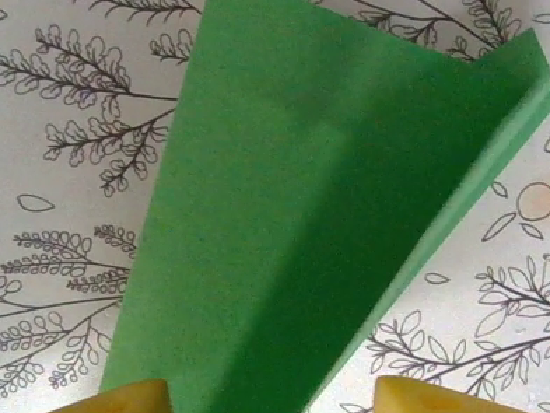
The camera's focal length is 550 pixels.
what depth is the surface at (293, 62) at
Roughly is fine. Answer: approx. 11 cm
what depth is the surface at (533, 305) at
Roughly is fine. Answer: approx. 13 cm
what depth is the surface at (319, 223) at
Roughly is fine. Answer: approx. 11 cm
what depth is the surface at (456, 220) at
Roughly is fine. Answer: approx. 12 cm
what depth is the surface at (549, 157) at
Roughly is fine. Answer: approx. 12 cm
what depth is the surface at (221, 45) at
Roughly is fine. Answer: approx. 11 cm
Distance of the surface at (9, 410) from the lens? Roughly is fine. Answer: approx. 12 cm
